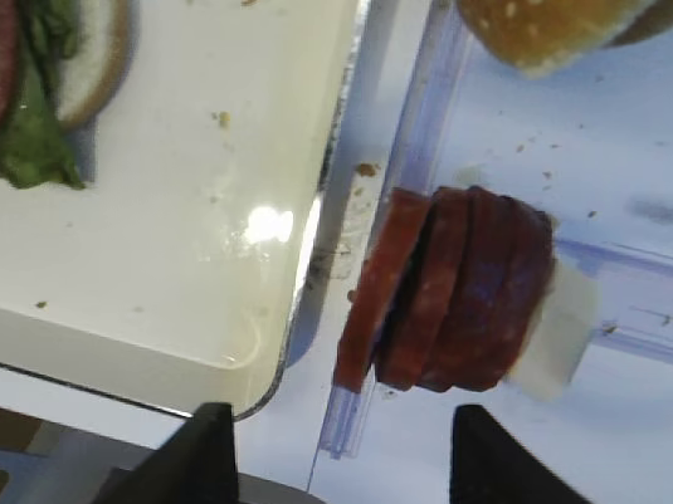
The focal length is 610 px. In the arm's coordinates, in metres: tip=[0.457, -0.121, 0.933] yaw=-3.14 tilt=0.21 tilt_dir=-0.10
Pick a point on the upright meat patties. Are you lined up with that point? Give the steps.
Upright meat patties: pixel (454, 294)
Going straight down, the gripper lands at: (381, 339)
Error right in the image ≈ 0.018 m
Error up in the image ≈ 0.012 m
Image right, in the arm's axes = (cos(yaw), sin(yaw)) = (cos(-3.14), sin(-3.14)) = (-1.000, -0.002)
Image up, in the arm's axes = (-sin(yaw), cos(yaw)) = (0.002, -1.000)
Move = error right * image right + error up * image up = 0.018 * (-1.000, -0.002) + 0.012 * (0.002, -1.000) = (-0.018, -0.012) m
New position = tip + move = (0.457, -0.121) + (-0.018, -0.012) = (0.439, -0.133) m
Distance to move = sqrt((-0.018)^2 + (-0.012)^2) = 0.022 m
Lined up (within 0.02 m)? 0.022 >= 0.02, so no
